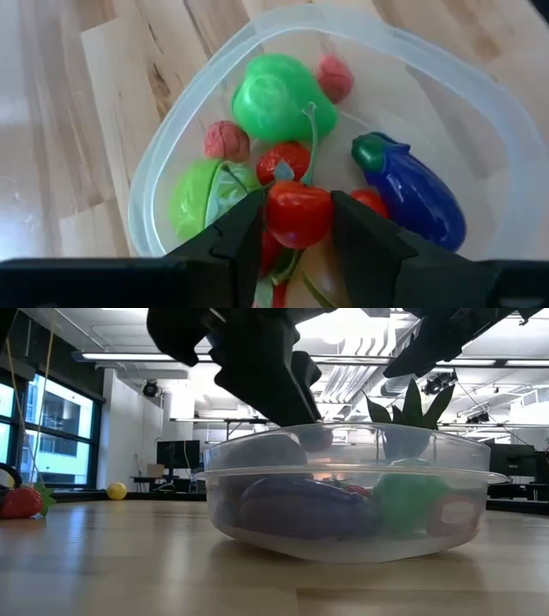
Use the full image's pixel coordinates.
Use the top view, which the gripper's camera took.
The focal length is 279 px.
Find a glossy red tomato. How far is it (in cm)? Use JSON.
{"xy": [298, 213], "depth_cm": 9.4}
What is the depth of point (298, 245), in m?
0.098
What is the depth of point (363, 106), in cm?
16.2
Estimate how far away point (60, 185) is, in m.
0.167
